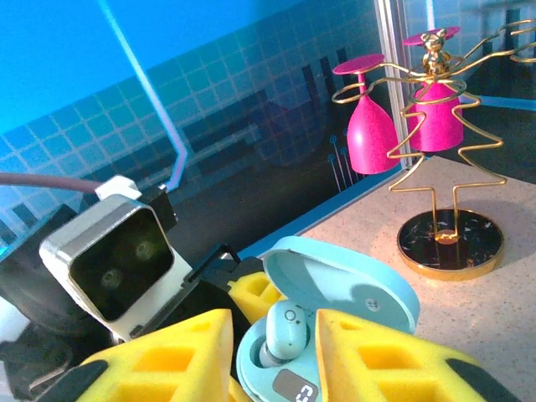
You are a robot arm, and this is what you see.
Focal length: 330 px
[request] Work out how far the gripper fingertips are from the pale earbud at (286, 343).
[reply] 2.8 cm
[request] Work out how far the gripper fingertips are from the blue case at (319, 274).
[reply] 3.5 cm
